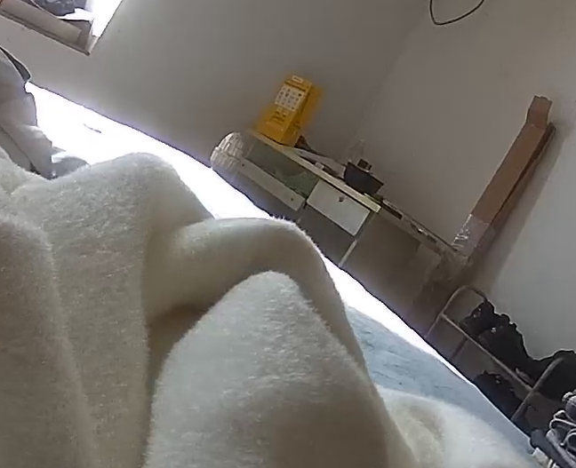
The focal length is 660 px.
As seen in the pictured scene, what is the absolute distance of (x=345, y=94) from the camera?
2.914m

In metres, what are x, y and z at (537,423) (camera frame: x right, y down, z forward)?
(0.775, 0.542, 1.880)

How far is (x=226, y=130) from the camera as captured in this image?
105.09 inches

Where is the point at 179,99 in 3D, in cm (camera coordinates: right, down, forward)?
(-40.6, -53.0, 253.2)

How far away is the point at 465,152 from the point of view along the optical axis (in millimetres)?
2564

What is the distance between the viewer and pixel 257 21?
2.580 metres

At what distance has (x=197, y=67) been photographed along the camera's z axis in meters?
2.522

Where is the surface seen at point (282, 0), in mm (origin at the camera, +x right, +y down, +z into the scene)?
(0, -954, 2604)

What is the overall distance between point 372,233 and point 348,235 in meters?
0.081

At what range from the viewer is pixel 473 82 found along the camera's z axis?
2655 mm

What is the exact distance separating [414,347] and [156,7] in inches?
70.93

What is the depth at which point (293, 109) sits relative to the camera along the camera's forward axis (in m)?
2.574

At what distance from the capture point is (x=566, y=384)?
1810 millimetres

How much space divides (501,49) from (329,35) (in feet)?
2.374

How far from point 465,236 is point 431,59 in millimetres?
940

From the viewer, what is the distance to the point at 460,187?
252.6 cm

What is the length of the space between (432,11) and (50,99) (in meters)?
2.073
